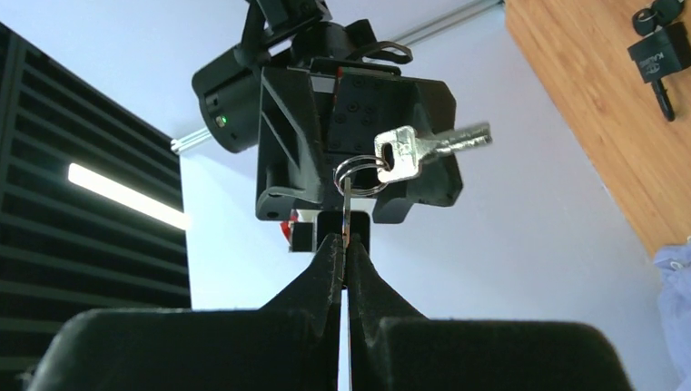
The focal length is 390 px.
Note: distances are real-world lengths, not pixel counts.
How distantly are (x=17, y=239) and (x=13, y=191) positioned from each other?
0.257m

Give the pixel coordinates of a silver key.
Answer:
[420,147]

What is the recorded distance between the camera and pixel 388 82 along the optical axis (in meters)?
0.197

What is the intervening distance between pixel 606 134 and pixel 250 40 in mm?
626

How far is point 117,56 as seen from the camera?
33.89 inches

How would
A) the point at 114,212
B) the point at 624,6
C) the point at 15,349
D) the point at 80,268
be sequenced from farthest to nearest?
the point at 114,212 → the point at 80,268 → the point at 15,349 → the point at 624,6

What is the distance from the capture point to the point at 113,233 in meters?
2.420

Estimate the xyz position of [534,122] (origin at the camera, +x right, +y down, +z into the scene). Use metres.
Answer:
(0.399, -0.155, 0.822)

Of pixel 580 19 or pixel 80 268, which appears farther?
pixel 80 268

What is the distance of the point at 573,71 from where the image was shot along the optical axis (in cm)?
68.0

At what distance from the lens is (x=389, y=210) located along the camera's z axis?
0.251m

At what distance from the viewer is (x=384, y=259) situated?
0.818 meters

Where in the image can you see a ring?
(361,174)

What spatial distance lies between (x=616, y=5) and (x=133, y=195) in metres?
2.636

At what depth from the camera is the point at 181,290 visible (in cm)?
273.2

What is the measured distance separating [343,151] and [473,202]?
2.082ft

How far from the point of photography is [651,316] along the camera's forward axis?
62.9cm

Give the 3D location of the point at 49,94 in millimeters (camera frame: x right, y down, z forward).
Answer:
(-1827, -622, 2415)

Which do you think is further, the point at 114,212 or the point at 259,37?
the point at 114,212
